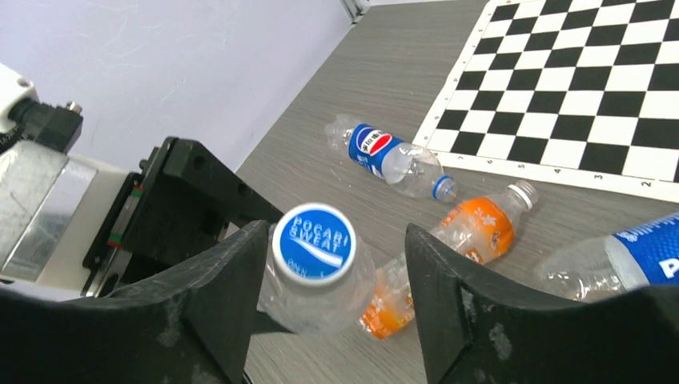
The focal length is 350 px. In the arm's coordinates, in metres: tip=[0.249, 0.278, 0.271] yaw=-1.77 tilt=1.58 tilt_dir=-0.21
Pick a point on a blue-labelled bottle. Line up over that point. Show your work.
Blue-labelled bottle: pixel (317, 291)
Spot straight below the gripper: (477, 364)
Error right in the picture ≈ 0.004 m
Error up in the picture ≈ -0.035 m (measured in the arm's xy plane; from this camera angle, the point appears above the landing spot)
Picture right, in the arm's axes = (cos(yaw), sin(yaw)) = (cos(-1.77), sin(-1.77)) = (-0.198, -0.980)
Picture up, in the arm's axes = (-sin(yaw), cos(yaw)) = (0.980, -0.198)
Move = error right × picture right + error up × picture up = 0.004 × (-0.198, -0.980) + (-0.035) × (0.980, -0.198) = (-0.035, 0.003) m
Goal = tip + move = (0.249, 0.278) + (-0.035, 0.003) = (0.214, 0.281) m
Distance to move = √((-0.035)² + 0.003²) = 0.035 m
Lined up before moving (within 0.02 m)? 0.035 ≥ 0.02, so no
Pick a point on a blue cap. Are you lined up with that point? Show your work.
Blue cap: pixel (315, 234)
Spot straight below the gripper: (477, 364)
Error right in the picture ≈ 0.009 m (measured in the arm's xy plane; from this camera angle, the point appears left of the landing spot)
Error up in the picture ≈ -0.019 m (measured in the arm's xy plane; from this camera angle, the point appears above the landing spot)
Picture right, in the arm's axes = (cos(yaw), sin(yaw)) = (cos(-1.77), sin(-1.77)) = (-0.198, -0.980)
Picture up, in the arm's axes = (-sin(yaw), cos(yaw)) = (0.980, -0.198)
Move = error right × picture right + error up × picture up = 0.009 × (-0.198, -0.980) + (-0.019) × (0.980, -0.198) = (-0.020, -0.005) m
Goal = tip + move = (0.249, 0.278) + (-0.020, -0.005) = (0.229, 0.273) m
Distance to move = √((-0.020)² + (-0.005)²) = 0.021 m
Lined up (within 0.02 m)? 0.021 ≥ 0.02, so no
